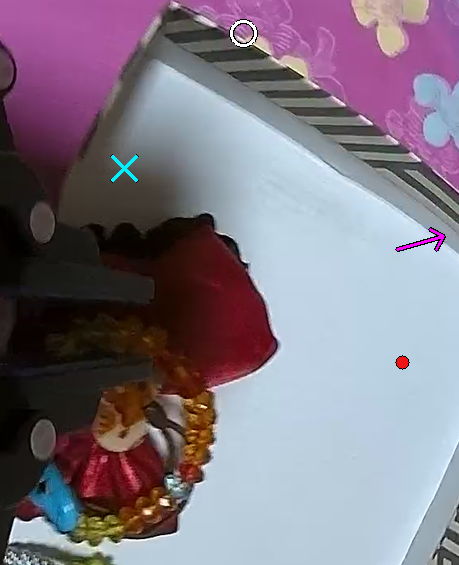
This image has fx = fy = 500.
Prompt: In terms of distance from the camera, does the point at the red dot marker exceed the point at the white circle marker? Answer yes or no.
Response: yes

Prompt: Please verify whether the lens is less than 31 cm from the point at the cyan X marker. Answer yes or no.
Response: yes

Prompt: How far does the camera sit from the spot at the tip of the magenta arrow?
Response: 21.0 cm

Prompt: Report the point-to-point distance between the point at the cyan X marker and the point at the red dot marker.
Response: 14.5 cm

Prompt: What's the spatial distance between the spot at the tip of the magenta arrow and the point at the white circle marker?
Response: 12.3 cm

